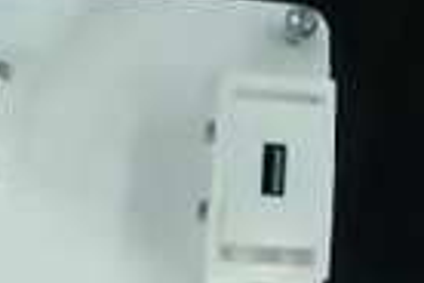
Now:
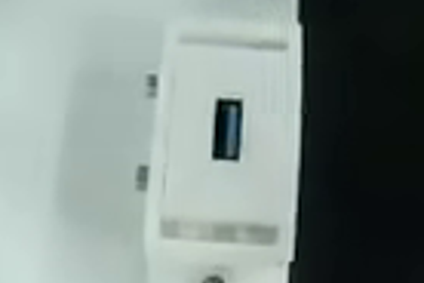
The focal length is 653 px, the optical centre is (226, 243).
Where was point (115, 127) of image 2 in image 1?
[178, 166]
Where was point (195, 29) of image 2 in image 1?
[246, 84]
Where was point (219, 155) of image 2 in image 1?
[267, 191]
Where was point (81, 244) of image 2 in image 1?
[148, 265]
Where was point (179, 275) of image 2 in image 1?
out of view
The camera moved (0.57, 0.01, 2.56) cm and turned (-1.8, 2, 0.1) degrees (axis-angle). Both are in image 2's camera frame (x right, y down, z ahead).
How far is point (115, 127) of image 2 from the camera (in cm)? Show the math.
Match in image 1: (178, 166)
Lens distortion: small
With the camera's turn undone = (178, 166) rotated by (1.8, -2, -0.1) degrees = (155, 145)
Shift in x = 155 - 115 = 40 px
Pixels from centre = 155 - 226 = -71 px
Depth = (focal length × move right - pixels from centre × move ahead) / shift = (653 × 0.57 - (-71) × 2.56) / 40 = (372.21 - (-181.76)) / 40 = 553.97 / 40 = 13.8 cm
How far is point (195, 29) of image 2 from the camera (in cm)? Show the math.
Match in image 1: (246, 84)
Lens distortion: too large to triangulate
Depth ≈ 12.5 cm
